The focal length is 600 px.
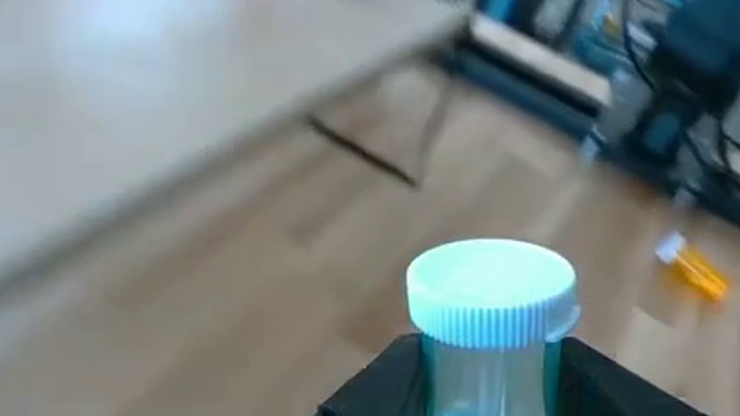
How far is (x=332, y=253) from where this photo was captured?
0.419 metres

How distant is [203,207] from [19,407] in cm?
17.0

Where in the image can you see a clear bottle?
(486,389)

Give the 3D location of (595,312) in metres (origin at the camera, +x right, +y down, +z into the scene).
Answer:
(0.170, 0.078, 0.427)

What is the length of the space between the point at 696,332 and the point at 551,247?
132 mm

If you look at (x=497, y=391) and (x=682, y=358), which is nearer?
(x=497, y=391)

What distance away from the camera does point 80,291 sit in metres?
0.354

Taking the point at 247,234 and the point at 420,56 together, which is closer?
the point at 420,56

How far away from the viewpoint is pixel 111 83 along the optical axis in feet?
0.845

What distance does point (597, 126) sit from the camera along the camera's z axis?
0.610 meters

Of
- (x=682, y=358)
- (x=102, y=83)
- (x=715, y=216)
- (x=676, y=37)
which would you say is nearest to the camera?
(x=102, y=83)

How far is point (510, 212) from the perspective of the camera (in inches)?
19.62

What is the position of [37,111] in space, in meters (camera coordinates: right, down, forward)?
(-0.119, -0.034, 0.234)

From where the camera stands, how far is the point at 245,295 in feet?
1.231

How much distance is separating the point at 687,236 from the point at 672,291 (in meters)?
0.093

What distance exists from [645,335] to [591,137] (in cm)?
24.9

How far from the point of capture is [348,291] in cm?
39.4

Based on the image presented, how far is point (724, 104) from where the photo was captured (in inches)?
21.16
